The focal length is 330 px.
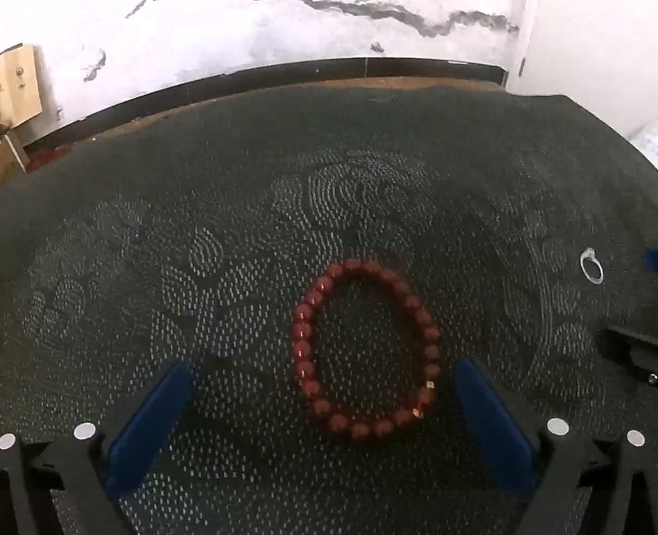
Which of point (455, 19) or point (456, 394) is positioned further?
point (455, 19)

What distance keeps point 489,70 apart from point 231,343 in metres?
1.873

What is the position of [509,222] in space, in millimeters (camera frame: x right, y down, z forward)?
(99, -25, 158)

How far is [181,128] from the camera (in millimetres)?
213

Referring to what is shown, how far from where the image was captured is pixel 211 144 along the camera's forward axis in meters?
0.196

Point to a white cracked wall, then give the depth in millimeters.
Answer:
(265, 31), 1037 millimeters

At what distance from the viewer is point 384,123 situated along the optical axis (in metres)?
0.213

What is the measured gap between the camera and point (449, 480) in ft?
0.287

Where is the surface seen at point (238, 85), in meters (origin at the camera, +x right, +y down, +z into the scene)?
(-0.376, -0.773, 1.187)

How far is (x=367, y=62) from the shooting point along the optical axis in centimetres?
124.3

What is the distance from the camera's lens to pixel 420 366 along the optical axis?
11.3cm

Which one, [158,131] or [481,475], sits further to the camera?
[158,131]

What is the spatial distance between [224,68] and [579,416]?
1453 mm

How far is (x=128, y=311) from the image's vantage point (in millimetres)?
123

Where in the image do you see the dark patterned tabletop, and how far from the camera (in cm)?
(265, 222), 15.4 cm

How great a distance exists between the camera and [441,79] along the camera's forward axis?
1360 mm

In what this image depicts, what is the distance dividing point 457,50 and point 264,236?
167.0 cm

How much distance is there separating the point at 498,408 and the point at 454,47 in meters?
1.708

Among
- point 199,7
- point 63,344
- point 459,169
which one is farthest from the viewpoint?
point 199,7
